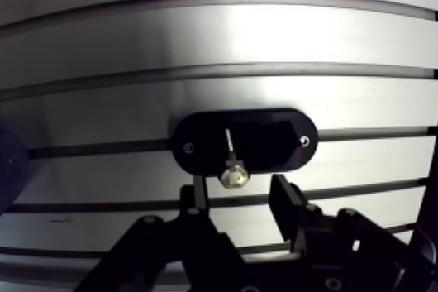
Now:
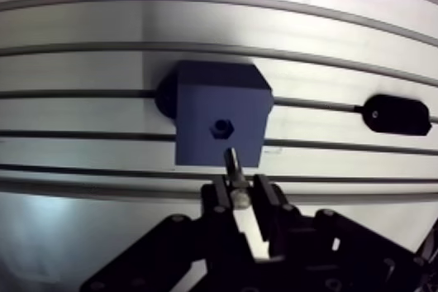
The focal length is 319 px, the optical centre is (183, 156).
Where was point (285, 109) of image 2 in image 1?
[50, 163]
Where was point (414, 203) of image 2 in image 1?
hidden
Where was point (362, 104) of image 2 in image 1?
[166, 136]
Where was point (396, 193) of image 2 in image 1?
hidden
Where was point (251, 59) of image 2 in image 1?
out of view
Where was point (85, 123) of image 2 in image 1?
out of view
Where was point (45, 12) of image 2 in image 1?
out of view
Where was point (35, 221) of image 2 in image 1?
out of view
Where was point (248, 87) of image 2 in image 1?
out of view
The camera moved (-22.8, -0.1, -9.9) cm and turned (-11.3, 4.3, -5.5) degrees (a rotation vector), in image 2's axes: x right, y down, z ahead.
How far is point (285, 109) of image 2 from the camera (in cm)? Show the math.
In image 1: (50, 163)
Lens distortion: too large to triangulate
Estimated depth ~ 32.2 cm
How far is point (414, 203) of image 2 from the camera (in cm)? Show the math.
In image 1: hidden, so can't triangulate
Estimated depth ~ 38.4 cm
